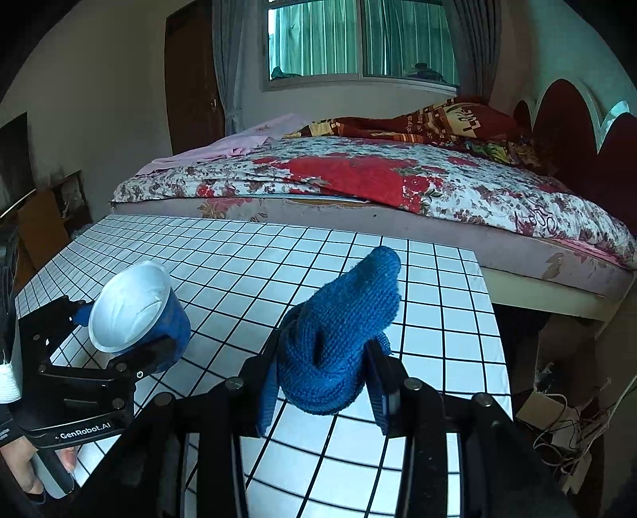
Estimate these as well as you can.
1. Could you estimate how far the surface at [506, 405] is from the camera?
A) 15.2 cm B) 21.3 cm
A
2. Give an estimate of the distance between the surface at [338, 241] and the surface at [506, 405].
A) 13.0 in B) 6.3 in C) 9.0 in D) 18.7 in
A
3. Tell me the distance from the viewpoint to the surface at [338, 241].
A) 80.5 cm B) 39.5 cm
B
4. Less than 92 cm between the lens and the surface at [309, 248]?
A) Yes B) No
A
